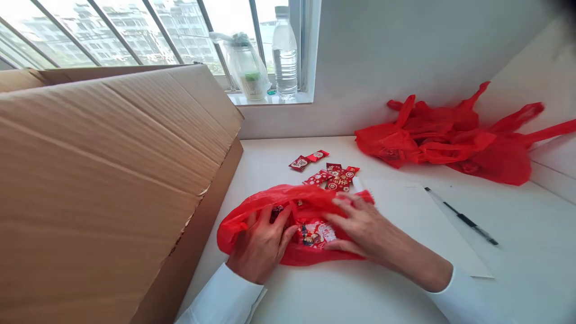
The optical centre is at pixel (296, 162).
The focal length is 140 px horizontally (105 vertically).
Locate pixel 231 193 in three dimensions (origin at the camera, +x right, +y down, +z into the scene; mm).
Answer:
(-155, 98, 337)

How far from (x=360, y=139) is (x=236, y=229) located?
1.490 feet

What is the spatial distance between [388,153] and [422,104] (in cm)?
24.7

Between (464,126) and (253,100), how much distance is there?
0.635 meters

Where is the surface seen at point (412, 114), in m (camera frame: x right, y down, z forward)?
(0.366, -0.198, 0.450)

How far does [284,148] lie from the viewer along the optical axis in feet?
1.680

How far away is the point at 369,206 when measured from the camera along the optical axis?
227 millimetres

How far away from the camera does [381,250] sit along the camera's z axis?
17.2 cm

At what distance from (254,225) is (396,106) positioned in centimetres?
56.0

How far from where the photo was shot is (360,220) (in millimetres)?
200

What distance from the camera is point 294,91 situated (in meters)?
0.455

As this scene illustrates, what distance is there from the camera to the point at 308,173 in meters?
0.395

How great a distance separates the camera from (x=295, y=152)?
0.512 m

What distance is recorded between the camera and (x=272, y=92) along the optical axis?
0.500 m

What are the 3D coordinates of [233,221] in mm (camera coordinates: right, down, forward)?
(-77, 95, 171)

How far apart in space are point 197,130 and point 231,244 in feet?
0.731

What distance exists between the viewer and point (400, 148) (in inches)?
15.08
